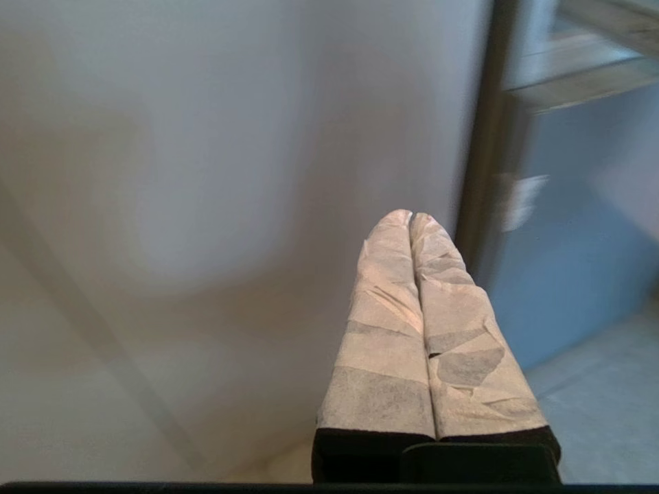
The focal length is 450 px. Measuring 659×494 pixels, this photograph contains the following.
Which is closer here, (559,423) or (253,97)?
(253,97)

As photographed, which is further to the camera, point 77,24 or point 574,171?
point 574,171

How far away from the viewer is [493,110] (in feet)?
1.960

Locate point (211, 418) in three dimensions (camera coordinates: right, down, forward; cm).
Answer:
(-20.9, 30.4, 82.0)

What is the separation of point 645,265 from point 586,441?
42.6cm

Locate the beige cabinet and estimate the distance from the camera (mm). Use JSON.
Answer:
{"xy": [170, 205], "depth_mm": 508}

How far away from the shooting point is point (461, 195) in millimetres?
744

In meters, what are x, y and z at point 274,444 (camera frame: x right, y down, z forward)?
(-0.120, 0.425, 0.989)

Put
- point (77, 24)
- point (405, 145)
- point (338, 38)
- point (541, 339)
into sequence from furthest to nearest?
point (541, 339) → point (405, 145) → point (338, 38) → point (77, 24)

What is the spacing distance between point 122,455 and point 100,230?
0.479 meters

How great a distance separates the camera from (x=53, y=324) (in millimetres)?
550

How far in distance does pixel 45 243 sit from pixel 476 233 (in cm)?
58.5

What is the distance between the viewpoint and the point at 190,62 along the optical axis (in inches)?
16.45

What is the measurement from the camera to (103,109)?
41.7 cm

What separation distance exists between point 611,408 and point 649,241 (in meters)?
0.421

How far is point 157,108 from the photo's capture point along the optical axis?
17.11 inches

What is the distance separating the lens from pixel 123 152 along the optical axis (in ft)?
1.475

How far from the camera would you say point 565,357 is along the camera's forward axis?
113.3cm
